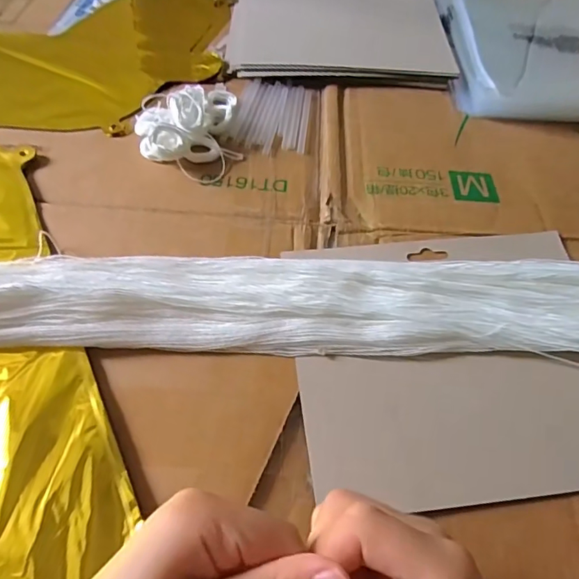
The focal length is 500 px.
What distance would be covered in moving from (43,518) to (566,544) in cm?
24.5

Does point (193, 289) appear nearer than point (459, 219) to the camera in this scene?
Yes

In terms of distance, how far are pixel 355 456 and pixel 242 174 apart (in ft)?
0.72

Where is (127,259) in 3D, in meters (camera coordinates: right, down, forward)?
(-0.097, -0.018, 0.299)

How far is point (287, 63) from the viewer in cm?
45.6

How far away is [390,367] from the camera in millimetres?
284

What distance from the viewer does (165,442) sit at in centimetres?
25.3

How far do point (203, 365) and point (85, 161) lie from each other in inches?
7.78

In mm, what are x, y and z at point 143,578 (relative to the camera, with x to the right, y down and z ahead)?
(-41, 82, 141)

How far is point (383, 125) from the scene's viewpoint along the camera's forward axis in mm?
416

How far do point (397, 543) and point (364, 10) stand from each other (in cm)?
50.9

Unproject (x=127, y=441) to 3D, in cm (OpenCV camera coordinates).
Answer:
(-8.1, 7.6, 25.0)

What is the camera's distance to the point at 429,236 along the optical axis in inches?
13.39

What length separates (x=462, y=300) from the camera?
0.29 meters

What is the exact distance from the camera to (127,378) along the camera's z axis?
272 millimetres

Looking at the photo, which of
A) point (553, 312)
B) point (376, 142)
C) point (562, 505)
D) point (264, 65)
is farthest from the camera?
point (264, 65)

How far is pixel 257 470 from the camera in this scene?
0.819ft

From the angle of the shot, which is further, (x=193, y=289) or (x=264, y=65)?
(x=264, y=65)

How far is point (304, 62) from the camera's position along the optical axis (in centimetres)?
45.9

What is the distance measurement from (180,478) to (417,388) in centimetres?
13.4

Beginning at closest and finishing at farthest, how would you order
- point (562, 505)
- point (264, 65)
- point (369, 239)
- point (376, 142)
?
point (562, 505), point (369, 239), point (376, 142), point (264, 65)

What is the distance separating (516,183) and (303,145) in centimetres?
16.6

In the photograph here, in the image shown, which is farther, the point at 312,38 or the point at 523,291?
the point at 312,38
